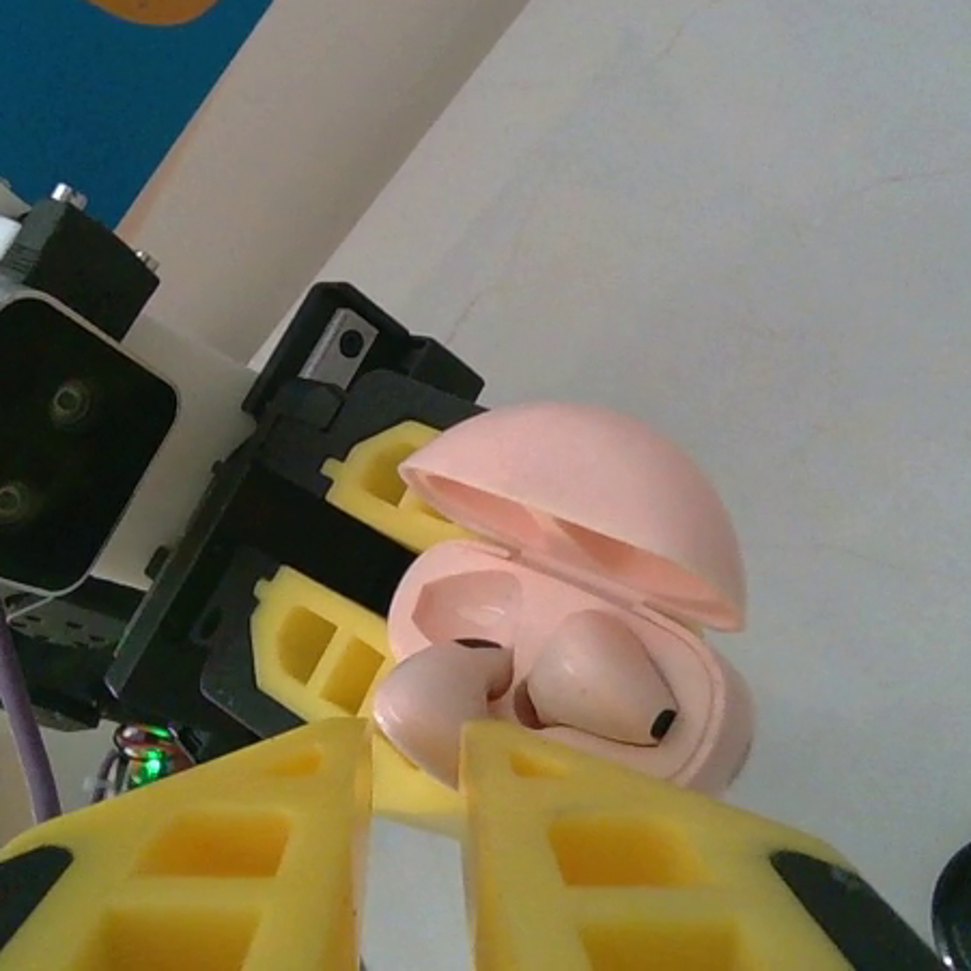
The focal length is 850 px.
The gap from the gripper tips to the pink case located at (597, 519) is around 33 millimetres.
